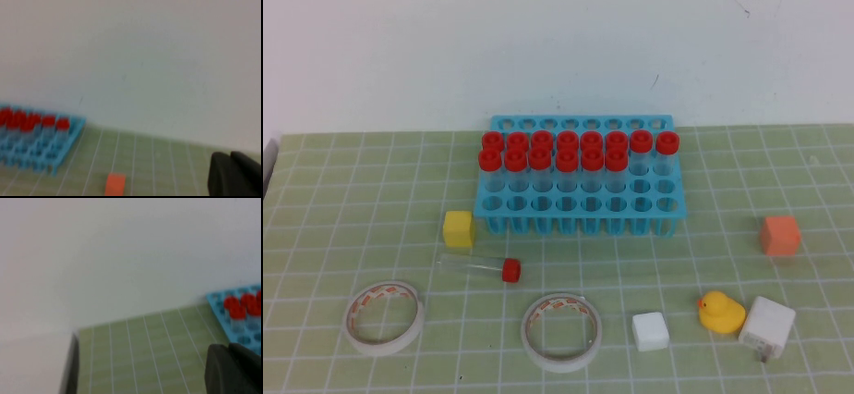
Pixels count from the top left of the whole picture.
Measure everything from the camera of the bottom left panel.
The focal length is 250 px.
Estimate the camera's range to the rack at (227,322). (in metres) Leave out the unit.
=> 0.58
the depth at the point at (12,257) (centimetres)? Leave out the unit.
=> 61
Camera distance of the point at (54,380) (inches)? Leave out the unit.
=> 24
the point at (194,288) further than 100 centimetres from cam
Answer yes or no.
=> no
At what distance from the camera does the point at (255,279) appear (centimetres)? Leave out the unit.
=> 66
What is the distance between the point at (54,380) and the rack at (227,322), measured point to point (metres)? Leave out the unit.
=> 0.44
